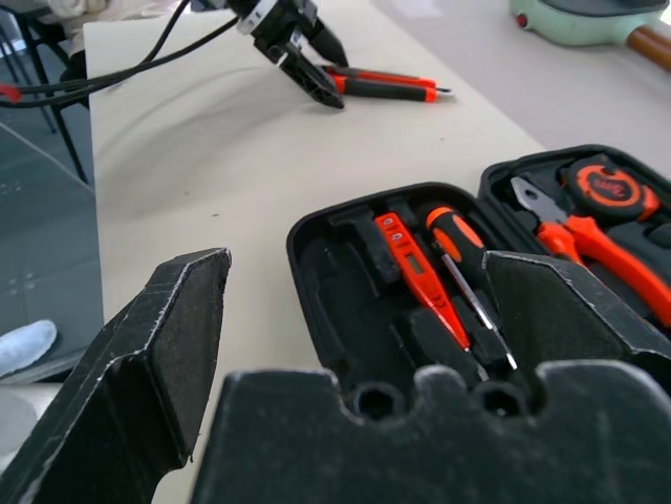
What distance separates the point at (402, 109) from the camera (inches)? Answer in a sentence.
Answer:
The distance between the lens and the point at (402, 109) is 17.2 in.
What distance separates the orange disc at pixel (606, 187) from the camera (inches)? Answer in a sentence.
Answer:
The distance between the lens and the orange disc at pixel (606, 187) is 11.8 in.
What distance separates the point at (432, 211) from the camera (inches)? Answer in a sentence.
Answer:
The distance between the lens and the point at (432, 211) is 11.4 in.
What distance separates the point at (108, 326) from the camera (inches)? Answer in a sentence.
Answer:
The distance between the lens and the point at (108, 326) is 2.5 in.
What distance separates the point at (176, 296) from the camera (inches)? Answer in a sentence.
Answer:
The distance between the lens and the point at (176, 296) is 2.7 in.
